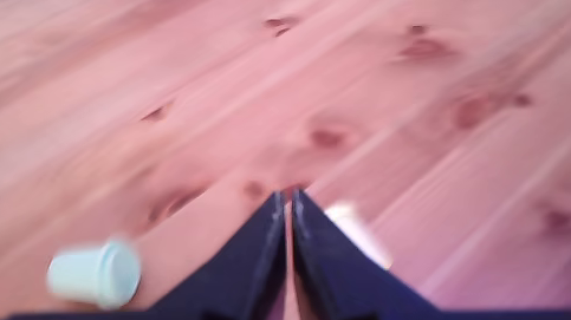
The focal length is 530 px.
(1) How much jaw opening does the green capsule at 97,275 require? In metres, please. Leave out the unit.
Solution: 0.03
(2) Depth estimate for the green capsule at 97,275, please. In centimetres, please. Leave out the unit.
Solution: 29
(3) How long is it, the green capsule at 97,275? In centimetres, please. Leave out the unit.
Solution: 5
